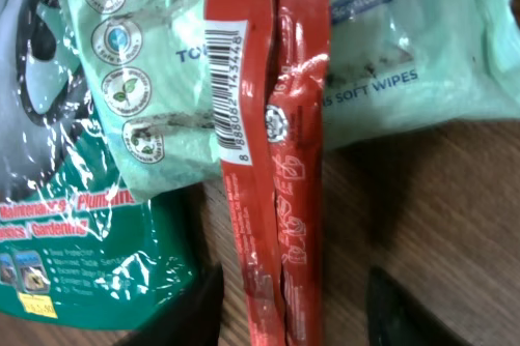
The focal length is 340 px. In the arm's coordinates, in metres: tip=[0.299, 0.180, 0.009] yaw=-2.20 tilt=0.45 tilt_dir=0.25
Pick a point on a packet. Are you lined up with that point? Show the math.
Packet: at (91, 258)
Going straight down, the gripper lands at: (294, 281)
Error right in the image ≈ -0.092 m
Error up in the image ≈ -0.013 m (measured parallel to the ground, though from here the point appears above the landing spot)
Image right, in the arm's axes = (cos(yaw), sin(yaw)) = (cos(-2.20), sin(-2.20)) = (-0.589, -0.808)
Image up, in the arm's axes = (-sin(yaw), cos(yaw)) = (0.808, -0.589)
Move = error right × image right + error up × image up = -0.092 × (-0.589, -0.808) + (-0.013) × (0.808, -0.589) = (0.044, 0.082) m
New position = tip + move = (0.299, 0.180) + (0.044, 0.082) = (0.343, 0.262) m
Distance to move = √(0.044² + 0.082²) = 0.093 m
Lined up (within 0.02 m)? 0.093 ≥ 0.02, so no
